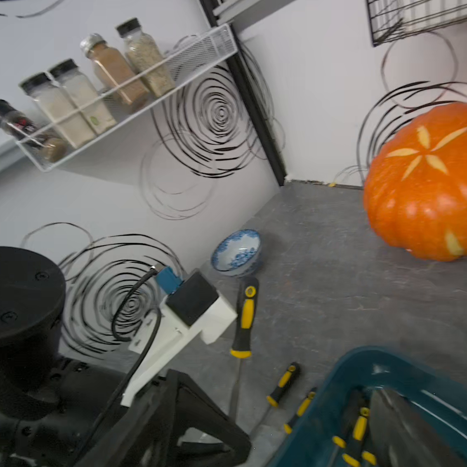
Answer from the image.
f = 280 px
<question>How far are the gripper fingertips from the dark teal storage box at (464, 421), in mm? No need to be exact. Return JSON.</question>
<answer>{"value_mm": 280}</answer>
